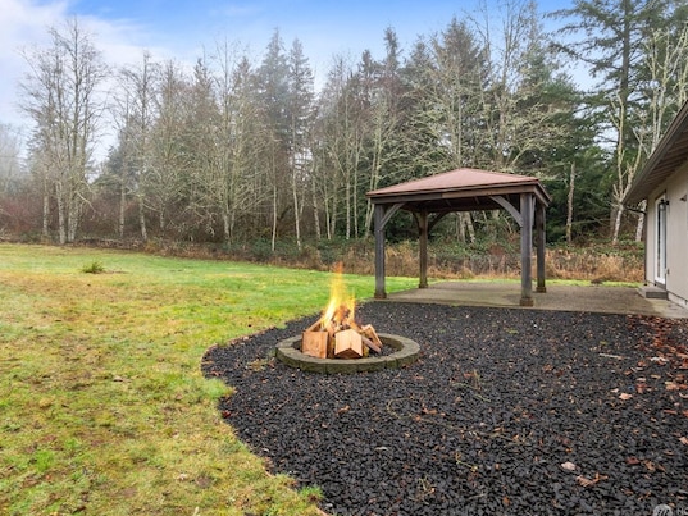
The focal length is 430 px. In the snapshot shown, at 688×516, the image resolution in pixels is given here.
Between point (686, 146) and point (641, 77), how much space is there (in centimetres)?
1461

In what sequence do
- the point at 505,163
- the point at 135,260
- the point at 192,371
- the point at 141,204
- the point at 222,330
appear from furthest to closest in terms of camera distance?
the point at 141,204, the point at 505,163, the point at 135,260, the point at 222,330, the point at 192,371

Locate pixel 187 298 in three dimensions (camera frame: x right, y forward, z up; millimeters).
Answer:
(-2757, 7482, -724)

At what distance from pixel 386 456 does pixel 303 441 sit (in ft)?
1.71

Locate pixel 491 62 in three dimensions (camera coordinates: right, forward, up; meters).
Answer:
(5.96, 17.46, 7.93)

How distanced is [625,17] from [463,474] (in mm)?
22033

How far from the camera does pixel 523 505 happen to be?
1883 mm

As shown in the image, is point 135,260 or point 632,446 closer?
point 632,446

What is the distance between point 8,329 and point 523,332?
6.08 metres

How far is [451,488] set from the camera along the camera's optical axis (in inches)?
79.7

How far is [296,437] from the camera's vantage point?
2.60m

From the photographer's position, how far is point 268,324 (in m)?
5.91

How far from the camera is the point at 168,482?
2.10 metres

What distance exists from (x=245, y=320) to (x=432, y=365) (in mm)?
3023

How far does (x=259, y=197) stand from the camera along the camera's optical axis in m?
20.9

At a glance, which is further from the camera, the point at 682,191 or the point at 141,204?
the point at 141,204

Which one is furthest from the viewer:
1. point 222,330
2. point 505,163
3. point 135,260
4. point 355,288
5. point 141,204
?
point 141,204

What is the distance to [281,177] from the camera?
71.7 ft

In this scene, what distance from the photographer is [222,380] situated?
11.9 feet

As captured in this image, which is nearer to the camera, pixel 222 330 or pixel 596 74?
pixel 222 330

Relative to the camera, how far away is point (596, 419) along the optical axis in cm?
276

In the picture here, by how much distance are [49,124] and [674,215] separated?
25034mm

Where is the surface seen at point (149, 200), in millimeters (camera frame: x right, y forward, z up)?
(-10487, 22883, 3102)
